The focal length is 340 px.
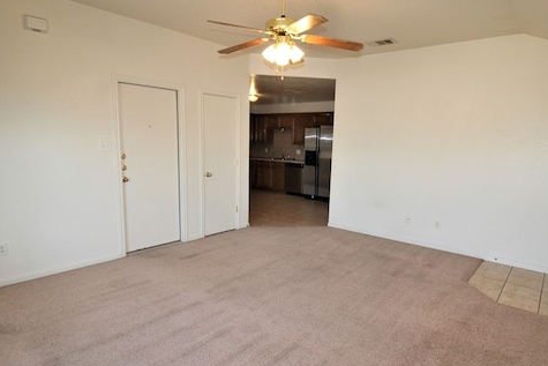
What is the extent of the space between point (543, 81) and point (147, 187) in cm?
469

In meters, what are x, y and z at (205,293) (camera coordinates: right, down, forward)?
(-0.63, 1.03, 3.17)

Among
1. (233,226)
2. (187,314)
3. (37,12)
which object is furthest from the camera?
(233,226)

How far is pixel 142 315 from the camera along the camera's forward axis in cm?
277

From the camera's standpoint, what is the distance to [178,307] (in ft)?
9.54

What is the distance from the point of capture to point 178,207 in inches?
186

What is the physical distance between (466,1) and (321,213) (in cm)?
443

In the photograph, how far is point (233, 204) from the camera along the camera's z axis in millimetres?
5436

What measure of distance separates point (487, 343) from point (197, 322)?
85.3 inches

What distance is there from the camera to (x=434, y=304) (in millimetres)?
2992

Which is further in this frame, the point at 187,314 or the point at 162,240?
the point at 162,240

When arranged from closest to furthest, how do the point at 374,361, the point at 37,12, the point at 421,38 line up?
the point at 374,361 → the point at 37,12 → the point at 421,38

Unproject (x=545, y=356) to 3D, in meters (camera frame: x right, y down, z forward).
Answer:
(1.87, 1.20, 2.27)

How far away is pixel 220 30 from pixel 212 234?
9.02 ft

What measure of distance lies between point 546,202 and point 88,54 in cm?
516

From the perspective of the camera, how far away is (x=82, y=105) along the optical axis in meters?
3.68

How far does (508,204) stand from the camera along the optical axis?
3982 mm

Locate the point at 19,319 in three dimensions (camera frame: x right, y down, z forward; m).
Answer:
(-1.99, 1.07, 2.70)

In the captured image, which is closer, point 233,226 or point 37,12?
point 37,12

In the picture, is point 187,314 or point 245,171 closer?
point 187,314

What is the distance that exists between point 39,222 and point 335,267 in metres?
3.09

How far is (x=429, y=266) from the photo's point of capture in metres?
3.94

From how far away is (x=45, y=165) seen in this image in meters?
3.46
